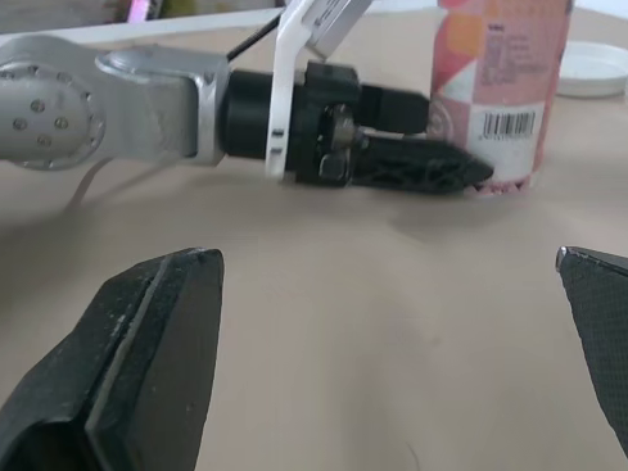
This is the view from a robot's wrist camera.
the point at (367, 257) depth (from camera): 8.9 inches.
farther from viewpoint the point at (156, 182) vs the point at (415, 348): The point at (156, 182).
measured distance the point at (156, 182) to the point at (179, 308): 9.3 inches.
the point at (179, 308) or the point at (290, 202) in front: The point at (179, 308).
depth reading for the point at (532, 171): 10.5 inches.
distance the point at (290, 202) to the point at (415, 348): 4.4 inches.
viewer distance to the point at (441, 45): 9.7 inches.
